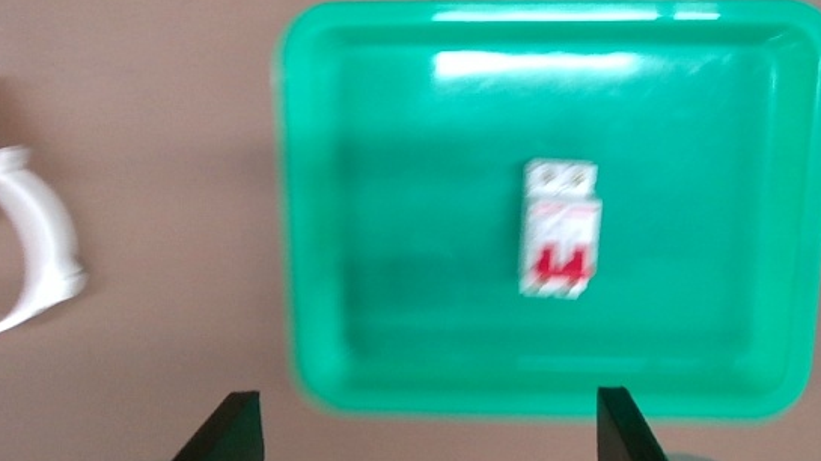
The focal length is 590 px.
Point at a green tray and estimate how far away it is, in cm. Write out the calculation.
Pixel: (419, 106)
Edges: (558, 0), (558, 415)
Size in pixels = 415 - 0 = 415 px
True size ≈ 26.1 cm
Depth = focal length * true size / size in pixels = 590 * 26.1 / 415 = 37.1 cm
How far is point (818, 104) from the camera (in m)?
0.34
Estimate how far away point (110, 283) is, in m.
0.41
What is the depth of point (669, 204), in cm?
38.4
